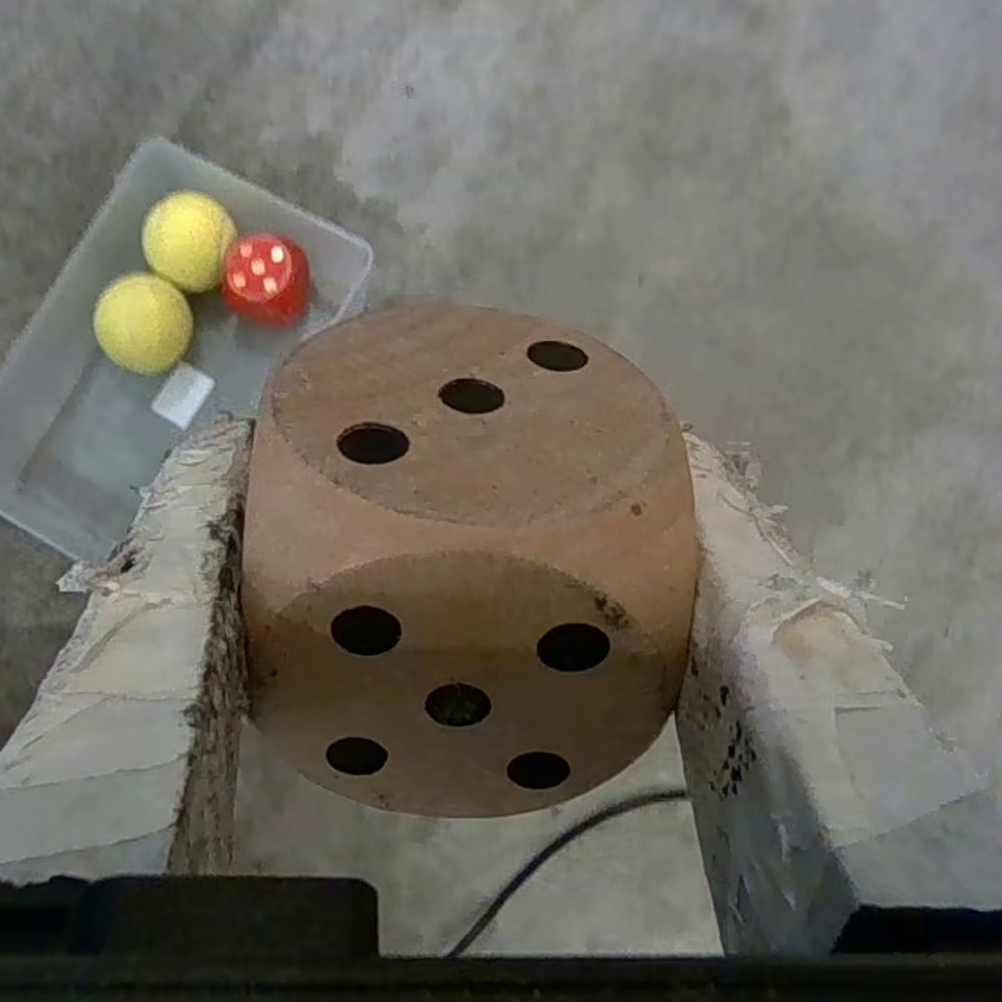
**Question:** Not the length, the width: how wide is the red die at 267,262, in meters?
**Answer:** Roughly 0.057 meters.

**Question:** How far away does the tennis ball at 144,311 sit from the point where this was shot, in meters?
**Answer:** Roughly 0.597 meters.

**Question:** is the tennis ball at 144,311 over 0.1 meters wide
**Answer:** No.

